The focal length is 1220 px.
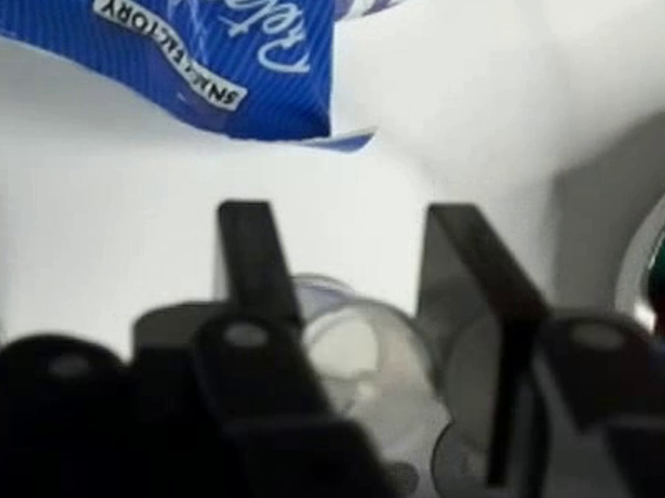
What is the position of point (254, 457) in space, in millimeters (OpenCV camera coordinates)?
(-7, 17, 101)

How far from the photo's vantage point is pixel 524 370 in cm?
13.6

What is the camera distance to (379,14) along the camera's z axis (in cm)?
42.2

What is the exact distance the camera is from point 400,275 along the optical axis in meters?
0.437

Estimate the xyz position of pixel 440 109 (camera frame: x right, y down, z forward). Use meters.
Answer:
(0.036, -0.049, 0.434)

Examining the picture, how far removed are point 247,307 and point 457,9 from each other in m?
0.312

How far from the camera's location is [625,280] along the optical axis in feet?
1.445

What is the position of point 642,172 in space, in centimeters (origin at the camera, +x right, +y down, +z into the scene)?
(10.9, -2.8, 46.3)

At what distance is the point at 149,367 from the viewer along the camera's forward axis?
13.0cm

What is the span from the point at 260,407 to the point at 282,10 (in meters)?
0.230

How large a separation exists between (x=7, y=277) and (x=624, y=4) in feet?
0.779

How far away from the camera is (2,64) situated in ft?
1.250

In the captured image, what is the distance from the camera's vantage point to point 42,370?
4.55 inches

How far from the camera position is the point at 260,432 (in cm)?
10.4

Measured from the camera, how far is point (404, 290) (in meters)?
0.438
